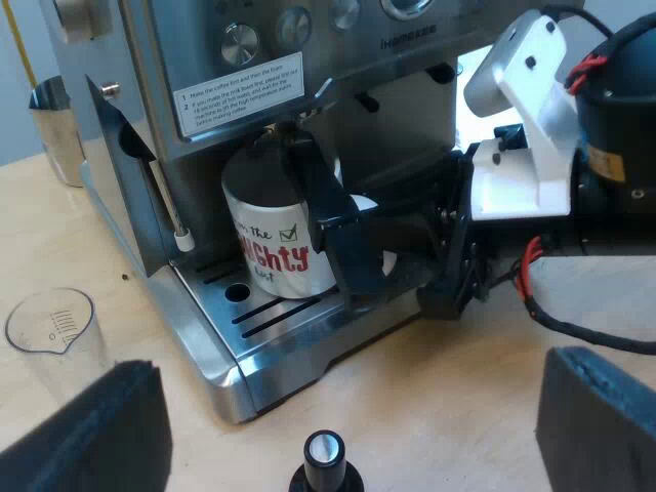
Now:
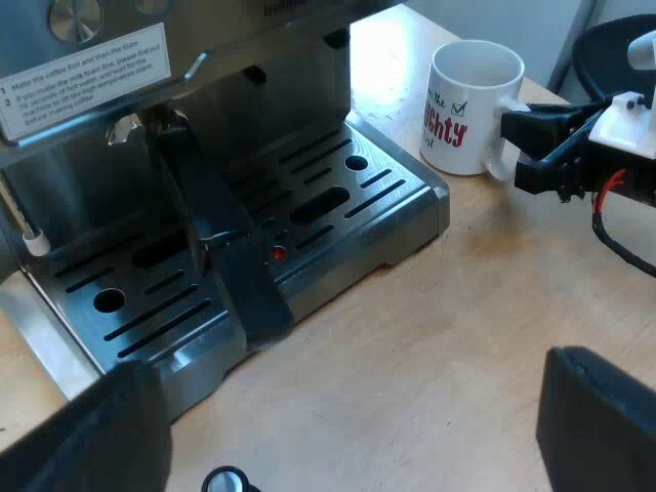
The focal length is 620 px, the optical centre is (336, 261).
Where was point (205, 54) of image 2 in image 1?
[331, 79]
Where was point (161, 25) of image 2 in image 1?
[300, 53]
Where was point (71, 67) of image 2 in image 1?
[232, 83]
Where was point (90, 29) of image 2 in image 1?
[250, 53]
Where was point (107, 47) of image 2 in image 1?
[259, 69]
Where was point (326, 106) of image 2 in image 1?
[429, 140]
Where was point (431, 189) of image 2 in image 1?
hidden
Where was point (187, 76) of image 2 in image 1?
[316, 95]
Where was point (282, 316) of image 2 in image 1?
[379, 283]
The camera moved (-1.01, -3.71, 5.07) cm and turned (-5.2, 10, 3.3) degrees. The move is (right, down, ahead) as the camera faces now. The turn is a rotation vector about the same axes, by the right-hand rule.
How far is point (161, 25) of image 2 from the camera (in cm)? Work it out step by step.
Same point in image 1: (300, 53)
Lens distortion: small
With the camera's turn undone = (300, 53) rotated by (5.2, -10, -3.3) degrees = (171, -13)
Shift in y = -13 - 25 = -38 px
Pixels from centre = -13 - 261 = -274 px
Depth = (focal length * move down - pixels from centre * move ahead) / shift = (620 * (-3.71) - (-274) * 5.07) / (-38) = (-2300.2 - (-1389.18)) / (-38) = -911.02 / (-38) = 24.0 cm
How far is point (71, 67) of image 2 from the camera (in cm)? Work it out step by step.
Same point in image 1: (232, 83)
Lens distortion: small
With the camera's turn undone = (232, 83) rotated by (5.2, -10, -3.3) degrees = (98, 20)
Shift in y = 20 - 67 = -47 px
Pixels from centre = 20 - 261 = -241 px
Depth = (focal length * move down - pixels from centre * move ahead) / shift = (620 * (-3.71) - (-241) * 5.07) / (-47) = (-2300.2 - (-1221.87)) / (-47) = -1078.33 / (-47) = 22.9 cm
